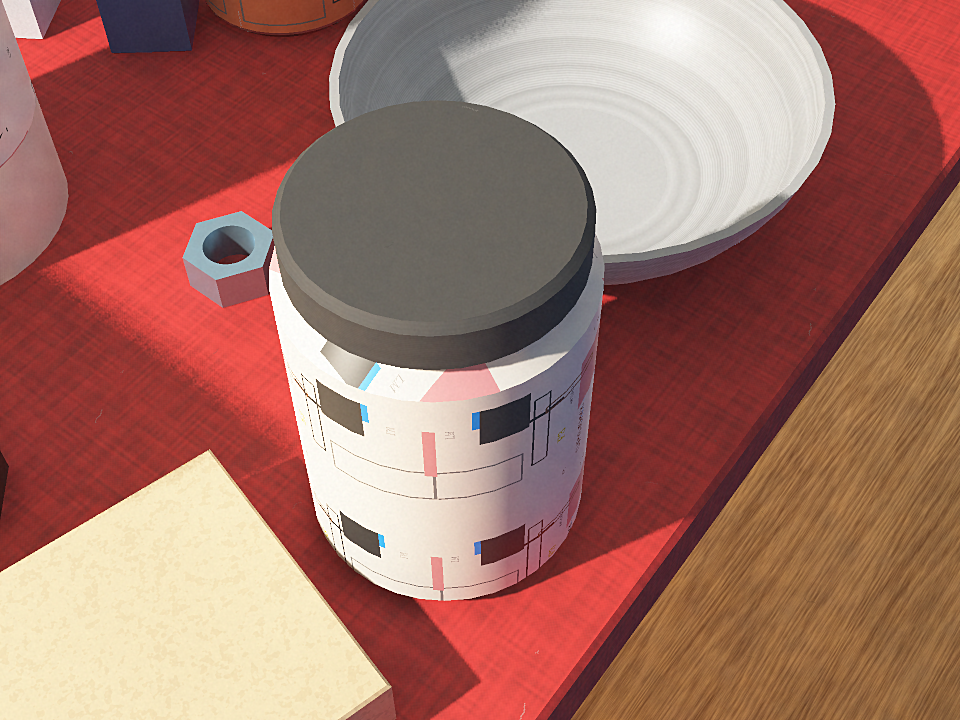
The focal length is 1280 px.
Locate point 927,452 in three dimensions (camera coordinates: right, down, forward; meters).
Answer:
(0.446, 0.092, 1.274)

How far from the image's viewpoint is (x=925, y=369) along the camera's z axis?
1337 millimetres

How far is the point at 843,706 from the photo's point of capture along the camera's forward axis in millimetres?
1114

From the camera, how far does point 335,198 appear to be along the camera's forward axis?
27.1 centimetres

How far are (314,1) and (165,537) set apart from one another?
0.747ft

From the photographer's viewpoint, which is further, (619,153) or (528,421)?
(619,153)

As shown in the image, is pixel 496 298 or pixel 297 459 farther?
pixel 297 459

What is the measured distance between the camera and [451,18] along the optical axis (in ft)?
1.470

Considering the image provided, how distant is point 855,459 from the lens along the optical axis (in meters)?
1.269

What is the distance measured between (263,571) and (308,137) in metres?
0.184

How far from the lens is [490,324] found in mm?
251

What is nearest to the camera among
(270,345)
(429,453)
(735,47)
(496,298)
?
(496,298)

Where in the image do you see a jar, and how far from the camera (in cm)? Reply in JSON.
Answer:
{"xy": [439, 341], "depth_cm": 25.2}

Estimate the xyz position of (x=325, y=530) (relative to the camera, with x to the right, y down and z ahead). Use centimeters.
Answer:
(-4.1, 4.5, 34.0)

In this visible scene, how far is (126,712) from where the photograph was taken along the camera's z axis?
29.9 centimetres

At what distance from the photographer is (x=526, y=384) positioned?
267 millimetres

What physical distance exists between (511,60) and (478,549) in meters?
0.210

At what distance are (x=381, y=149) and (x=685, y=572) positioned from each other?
38.20 inches
